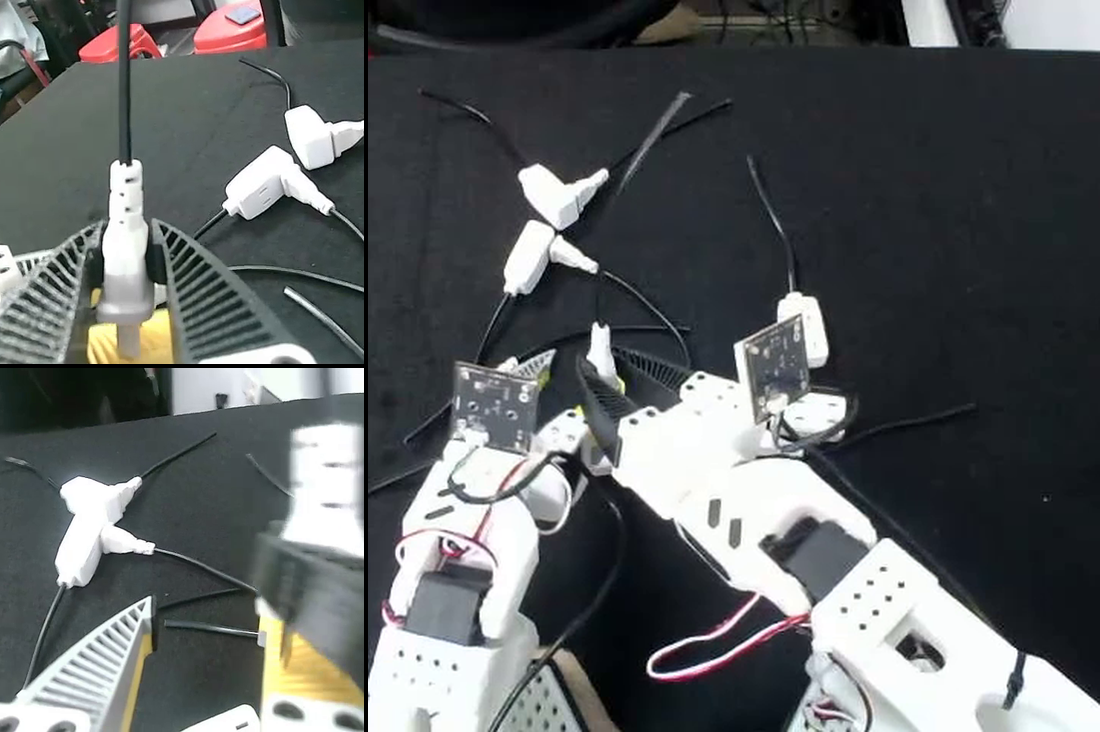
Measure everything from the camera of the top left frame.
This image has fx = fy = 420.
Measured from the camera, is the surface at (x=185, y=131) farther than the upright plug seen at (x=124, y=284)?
yes

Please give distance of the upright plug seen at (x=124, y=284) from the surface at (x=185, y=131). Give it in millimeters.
approximately 318 millimeters

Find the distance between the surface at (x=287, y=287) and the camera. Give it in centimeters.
approximately 24.8 centimeters

